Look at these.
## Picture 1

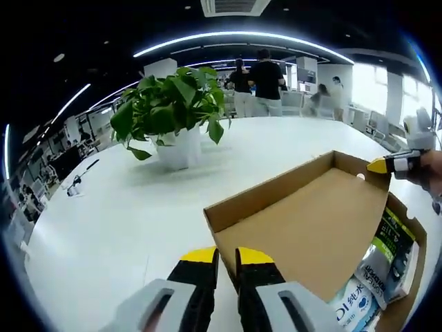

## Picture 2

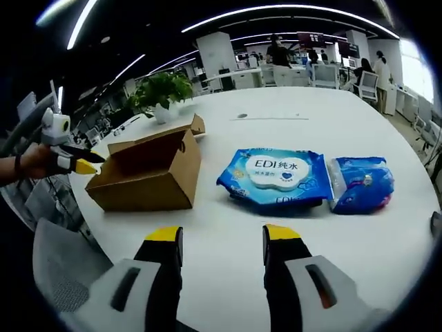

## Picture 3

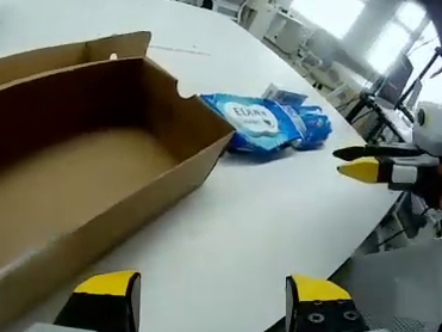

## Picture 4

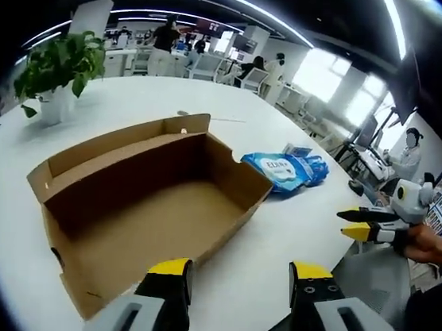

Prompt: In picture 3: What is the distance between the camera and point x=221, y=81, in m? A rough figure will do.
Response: I'd estimate 0.54 metres.

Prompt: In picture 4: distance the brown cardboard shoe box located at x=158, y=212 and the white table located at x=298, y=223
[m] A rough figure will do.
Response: About 0.28 metres.

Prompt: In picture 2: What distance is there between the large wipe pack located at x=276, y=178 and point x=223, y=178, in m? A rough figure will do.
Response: I'd say 0.09 metres.

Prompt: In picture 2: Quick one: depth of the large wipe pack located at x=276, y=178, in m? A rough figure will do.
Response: Roughly 0.22 metres.

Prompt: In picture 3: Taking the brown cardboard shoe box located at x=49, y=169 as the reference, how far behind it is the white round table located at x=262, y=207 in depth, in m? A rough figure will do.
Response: I'd say 0.11 metres.

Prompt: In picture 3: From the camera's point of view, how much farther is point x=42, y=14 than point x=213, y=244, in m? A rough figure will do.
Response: 0.18 metres farther.

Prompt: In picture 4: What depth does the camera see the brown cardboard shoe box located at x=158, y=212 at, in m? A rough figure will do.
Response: Roughly 0.25 metres.

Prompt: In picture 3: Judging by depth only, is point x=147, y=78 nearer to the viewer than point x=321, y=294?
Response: No

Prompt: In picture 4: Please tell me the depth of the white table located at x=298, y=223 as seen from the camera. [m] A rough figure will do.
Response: It's roughly 0.32 metres from the lens.

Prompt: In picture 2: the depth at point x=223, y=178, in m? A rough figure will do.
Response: I'd say 0.23 metres.

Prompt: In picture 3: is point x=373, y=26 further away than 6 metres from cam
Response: No

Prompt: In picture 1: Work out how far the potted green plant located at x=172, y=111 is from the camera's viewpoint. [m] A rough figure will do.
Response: The depth is 0.27 metres.

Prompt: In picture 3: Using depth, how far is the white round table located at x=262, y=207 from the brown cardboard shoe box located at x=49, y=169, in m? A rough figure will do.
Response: Around 0.26 metres.

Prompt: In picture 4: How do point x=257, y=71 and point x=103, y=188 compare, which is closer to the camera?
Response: Going with point x=103, y=188.

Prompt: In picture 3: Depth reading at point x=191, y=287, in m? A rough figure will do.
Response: 0.22 metres from the camera.

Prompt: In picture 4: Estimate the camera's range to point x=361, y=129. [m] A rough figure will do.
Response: 0.70 metres, roughly.

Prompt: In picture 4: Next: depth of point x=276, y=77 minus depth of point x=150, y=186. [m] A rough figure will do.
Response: The gap is 2.74 metres.

